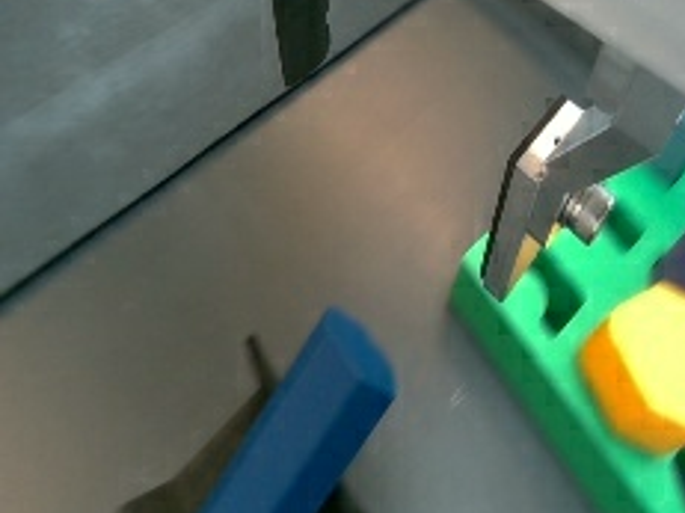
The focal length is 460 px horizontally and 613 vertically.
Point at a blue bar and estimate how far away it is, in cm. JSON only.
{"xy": [336, 392], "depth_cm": 21.9}
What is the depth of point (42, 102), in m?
0.352
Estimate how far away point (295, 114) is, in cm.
44.7
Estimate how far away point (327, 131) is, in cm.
44.2
